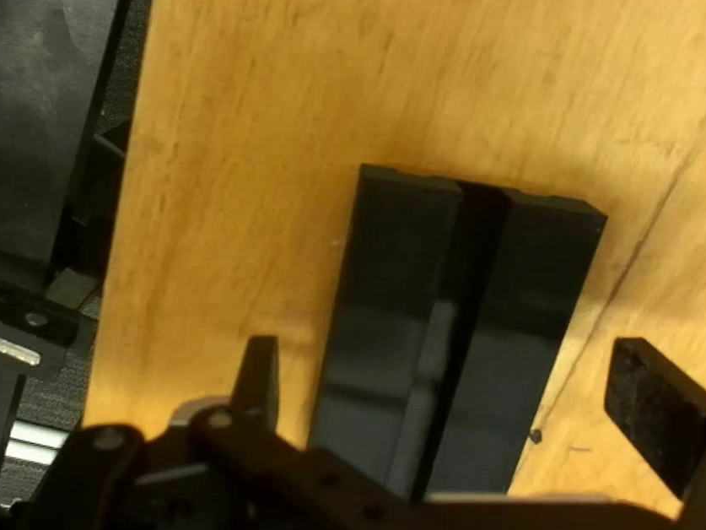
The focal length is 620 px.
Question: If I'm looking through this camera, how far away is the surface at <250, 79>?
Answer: Roughly 6.2 inches from the viewpoint.

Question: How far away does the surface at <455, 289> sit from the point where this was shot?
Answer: I'd say 6.8 inches.

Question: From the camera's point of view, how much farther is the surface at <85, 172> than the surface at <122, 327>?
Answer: The surface at <85, 172> sits 3.0 inches further back.

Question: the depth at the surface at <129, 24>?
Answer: Depth: 9.2 inches.

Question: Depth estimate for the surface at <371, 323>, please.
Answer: I'd say 6.6 inches.

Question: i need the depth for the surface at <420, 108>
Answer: It's about 6.4 inches away.

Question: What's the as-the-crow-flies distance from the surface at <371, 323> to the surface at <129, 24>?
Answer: About 6.1 inches, straight-line.

